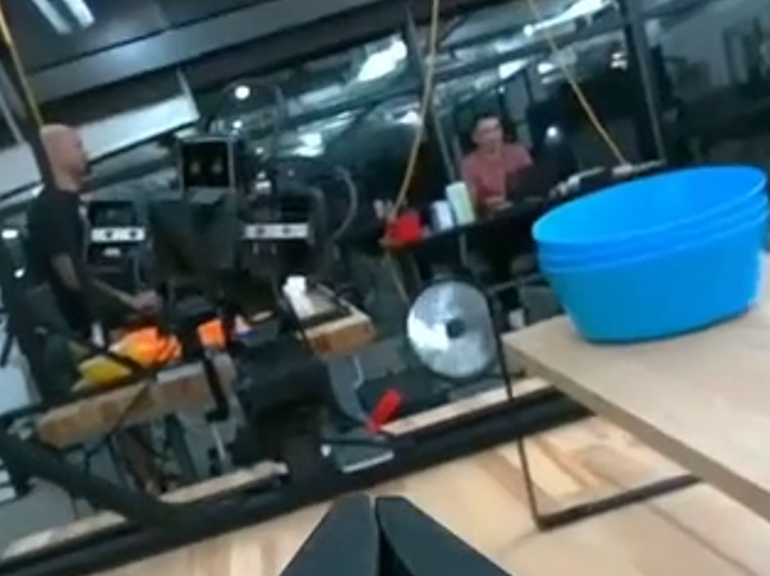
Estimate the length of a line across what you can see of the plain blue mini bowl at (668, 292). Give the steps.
Real size ≈ 4.4 cm
Edges: (659, 250), (682, 332)
Size in pixels = √((682 - 659)² + (332 - 250)²) = 85 px
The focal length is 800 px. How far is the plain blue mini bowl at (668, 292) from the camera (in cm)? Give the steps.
Depth = focal length × real size / size in pixels = 800 × 4.4 / 85 = 41.4 cm
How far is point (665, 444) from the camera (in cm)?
29.6
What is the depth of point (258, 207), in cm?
59.6
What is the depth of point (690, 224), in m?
0.38
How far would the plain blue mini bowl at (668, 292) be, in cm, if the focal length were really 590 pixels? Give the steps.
Depth = focal length × real size / size in pixels = 590 × 4.4 / 85 = 30.5 cm
